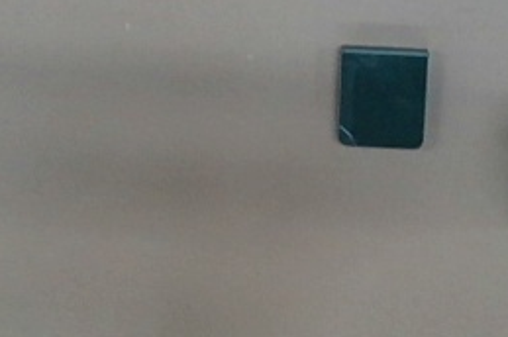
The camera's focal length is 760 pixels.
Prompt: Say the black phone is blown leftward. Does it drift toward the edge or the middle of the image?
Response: the middle

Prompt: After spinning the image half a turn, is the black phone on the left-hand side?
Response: yes

